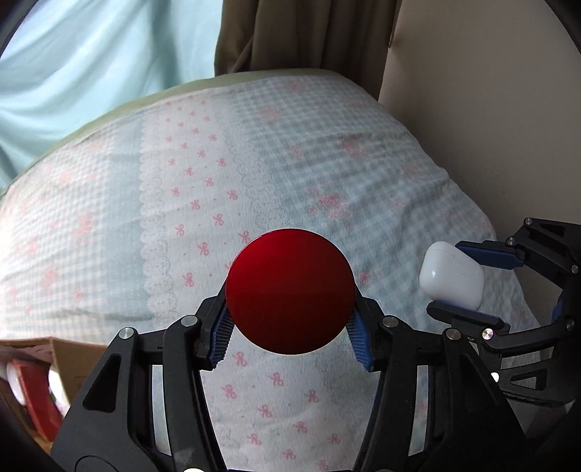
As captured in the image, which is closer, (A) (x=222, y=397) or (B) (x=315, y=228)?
(A) (x=222, y=397)

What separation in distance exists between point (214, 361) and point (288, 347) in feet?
0.09

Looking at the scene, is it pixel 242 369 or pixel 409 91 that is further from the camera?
pixel 409 91

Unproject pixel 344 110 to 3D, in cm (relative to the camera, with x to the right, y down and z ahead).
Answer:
(10.4, -21.6, 38.9)

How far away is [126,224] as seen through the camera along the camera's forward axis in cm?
23.5

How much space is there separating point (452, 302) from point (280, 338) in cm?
11.8

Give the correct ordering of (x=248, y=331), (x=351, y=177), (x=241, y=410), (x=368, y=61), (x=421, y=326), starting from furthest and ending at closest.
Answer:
(x=368, y=61), (x=351, y=177), (x=421, y=326), (x=241, y=410), (x=248, y=331)

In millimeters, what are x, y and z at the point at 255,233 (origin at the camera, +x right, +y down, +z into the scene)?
(-40, 13, 248)

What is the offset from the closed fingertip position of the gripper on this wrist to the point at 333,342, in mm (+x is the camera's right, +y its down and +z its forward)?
(42, 85, 65)

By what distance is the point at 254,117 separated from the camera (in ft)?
1.16

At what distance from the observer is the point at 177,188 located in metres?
0.27

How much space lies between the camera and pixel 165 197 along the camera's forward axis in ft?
0.86

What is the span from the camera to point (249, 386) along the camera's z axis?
6.65 inches

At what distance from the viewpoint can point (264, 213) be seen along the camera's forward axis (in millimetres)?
261

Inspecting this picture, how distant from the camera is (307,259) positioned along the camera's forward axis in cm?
8.8

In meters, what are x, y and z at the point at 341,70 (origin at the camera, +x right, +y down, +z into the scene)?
(0.159, -0.476, 0.577)

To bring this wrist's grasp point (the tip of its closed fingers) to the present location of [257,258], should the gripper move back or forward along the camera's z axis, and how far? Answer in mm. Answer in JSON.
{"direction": "back", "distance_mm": 43}

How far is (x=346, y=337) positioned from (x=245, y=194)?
0.659 ft

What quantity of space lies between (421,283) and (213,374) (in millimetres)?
198

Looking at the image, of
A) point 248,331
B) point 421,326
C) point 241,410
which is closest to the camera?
point 248,331

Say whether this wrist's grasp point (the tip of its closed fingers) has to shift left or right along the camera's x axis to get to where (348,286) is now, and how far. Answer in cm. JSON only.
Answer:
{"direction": "right", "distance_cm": 2.3}

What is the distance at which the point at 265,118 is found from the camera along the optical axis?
0.35 m

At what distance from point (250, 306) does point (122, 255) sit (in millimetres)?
232

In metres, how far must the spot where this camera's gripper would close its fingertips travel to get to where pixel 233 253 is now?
0.12

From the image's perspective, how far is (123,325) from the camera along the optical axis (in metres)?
0.18

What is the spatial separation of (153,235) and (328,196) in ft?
0.73

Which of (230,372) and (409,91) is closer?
(230,372)
